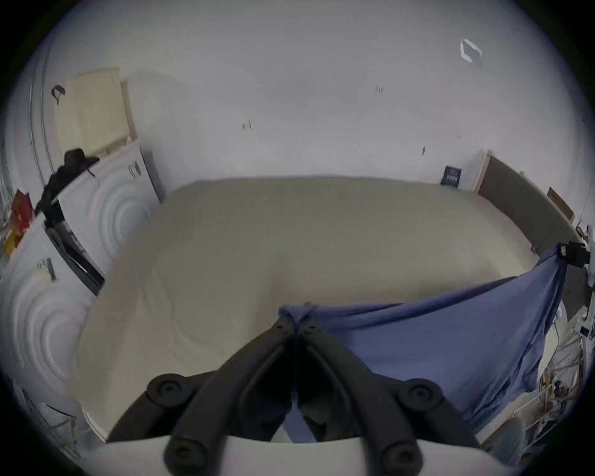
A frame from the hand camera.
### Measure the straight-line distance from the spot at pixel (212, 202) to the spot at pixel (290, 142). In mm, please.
Somewhere around 469 millimeters.

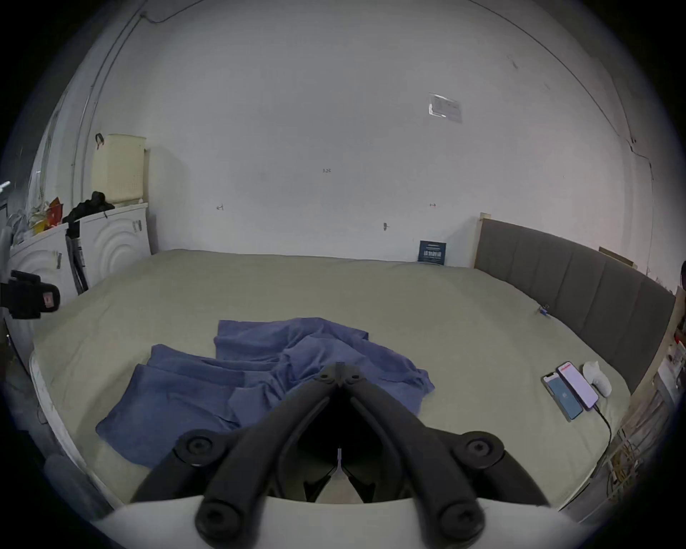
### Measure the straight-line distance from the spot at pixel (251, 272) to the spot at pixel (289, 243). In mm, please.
Somewhere around 365 millimeters.

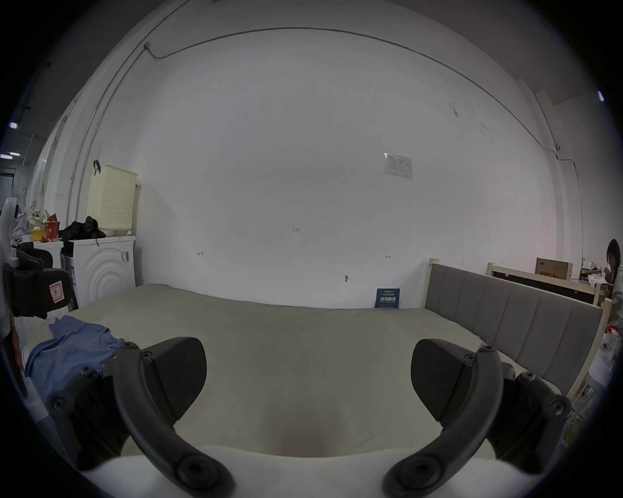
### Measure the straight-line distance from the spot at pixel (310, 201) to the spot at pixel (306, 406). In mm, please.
Somewhere around 1013 millimeters.

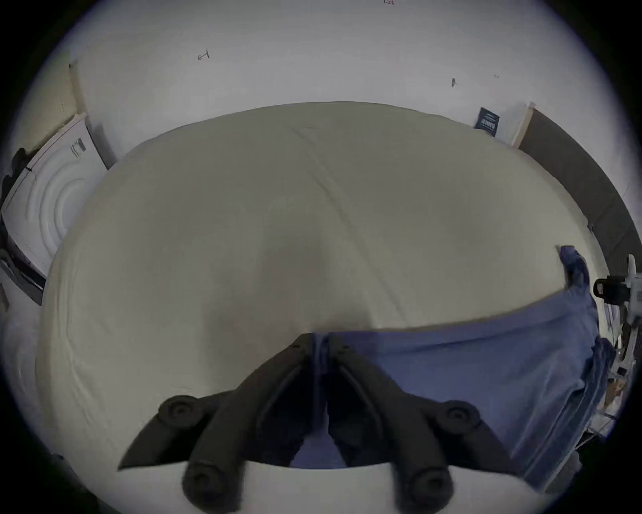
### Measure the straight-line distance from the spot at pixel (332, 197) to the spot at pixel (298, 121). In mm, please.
Somewhere around 301 millimeters.

